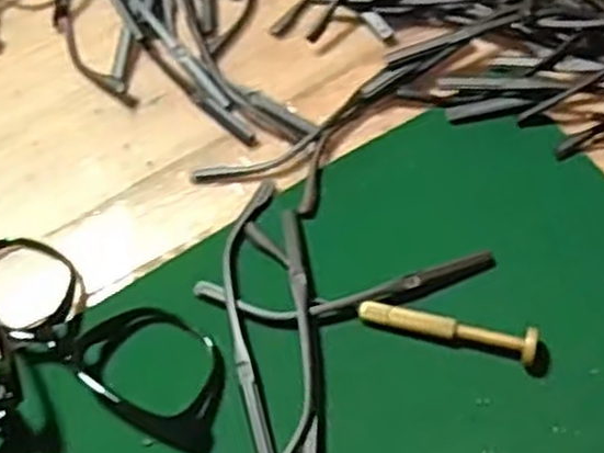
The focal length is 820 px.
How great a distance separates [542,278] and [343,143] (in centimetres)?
11.5

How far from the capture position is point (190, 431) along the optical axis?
1.098 feet

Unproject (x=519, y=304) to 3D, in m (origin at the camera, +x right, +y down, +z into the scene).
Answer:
(0.094, 0.034, 0.353)

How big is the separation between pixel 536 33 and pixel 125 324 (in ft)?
0.810

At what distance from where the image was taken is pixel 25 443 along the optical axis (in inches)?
13.55

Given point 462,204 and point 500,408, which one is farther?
point 462,204

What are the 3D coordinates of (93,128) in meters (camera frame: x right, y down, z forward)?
(-0.105, -0.049, 0.417)

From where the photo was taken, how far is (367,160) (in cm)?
39.4

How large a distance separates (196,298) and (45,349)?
65mm

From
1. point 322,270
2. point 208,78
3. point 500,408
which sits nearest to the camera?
point 500,408

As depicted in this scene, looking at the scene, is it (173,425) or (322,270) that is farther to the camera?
(322,270)

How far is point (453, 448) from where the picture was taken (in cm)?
32.6

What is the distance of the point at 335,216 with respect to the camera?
38.1 cm

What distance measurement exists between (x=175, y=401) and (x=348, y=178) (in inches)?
5.17

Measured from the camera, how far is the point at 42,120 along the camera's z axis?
42.4 centimetres

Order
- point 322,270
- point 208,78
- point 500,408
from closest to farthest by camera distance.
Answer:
point 500,408 < point 322,270 < point 208,78

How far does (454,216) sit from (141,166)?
15.3 centimetres

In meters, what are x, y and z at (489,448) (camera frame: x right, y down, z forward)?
(0.074, 0.088, 0.324)

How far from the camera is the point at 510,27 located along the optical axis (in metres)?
0.415

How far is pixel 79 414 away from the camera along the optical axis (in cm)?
34.6

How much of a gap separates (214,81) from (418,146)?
108 mm

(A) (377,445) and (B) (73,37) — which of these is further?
(B) (73,37)

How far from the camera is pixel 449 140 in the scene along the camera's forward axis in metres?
0.394
